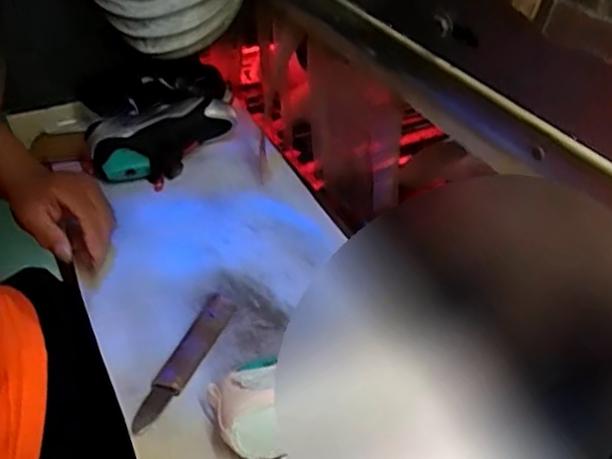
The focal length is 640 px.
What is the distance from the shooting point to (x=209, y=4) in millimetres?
797

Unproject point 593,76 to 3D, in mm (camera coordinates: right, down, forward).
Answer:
(180, -96, 401)

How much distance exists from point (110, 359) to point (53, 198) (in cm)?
17.0

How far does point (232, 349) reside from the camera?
0.595 metres

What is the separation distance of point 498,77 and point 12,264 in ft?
2.296

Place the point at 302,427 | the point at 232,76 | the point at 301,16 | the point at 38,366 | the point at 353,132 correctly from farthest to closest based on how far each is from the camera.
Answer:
the point at 232,76 → the point at 353,132 → the point at 301,16 → the point at 38,366 → the point at 302,427

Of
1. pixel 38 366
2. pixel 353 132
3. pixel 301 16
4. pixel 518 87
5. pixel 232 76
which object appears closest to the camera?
pixel 518 87

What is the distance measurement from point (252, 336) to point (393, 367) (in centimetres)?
16.6

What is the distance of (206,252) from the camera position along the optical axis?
72.2cm

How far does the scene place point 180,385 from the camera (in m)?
0.558

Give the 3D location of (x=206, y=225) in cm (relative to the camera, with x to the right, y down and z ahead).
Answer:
(-11.9, -0.5, 76.4)

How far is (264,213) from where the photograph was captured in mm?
780

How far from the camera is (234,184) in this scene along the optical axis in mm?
833

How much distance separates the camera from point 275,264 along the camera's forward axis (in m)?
0.695

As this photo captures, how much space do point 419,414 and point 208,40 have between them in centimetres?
57.9

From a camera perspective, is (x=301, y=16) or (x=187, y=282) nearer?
(x=187, y=282)

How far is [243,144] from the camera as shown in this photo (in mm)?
868

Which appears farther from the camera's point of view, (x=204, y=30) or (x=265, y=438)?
(x=204, y=30)

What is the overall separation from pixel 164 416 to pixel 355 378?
6.60 inches

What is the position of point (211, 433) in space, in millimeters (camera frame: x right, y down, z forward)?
(-78, 168, 526)

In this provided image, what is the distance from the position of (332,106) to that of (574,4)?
1.525ft

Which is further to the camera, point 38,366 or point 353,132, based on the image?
point 353,132

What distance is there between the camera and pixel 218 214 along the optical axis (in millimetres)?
784
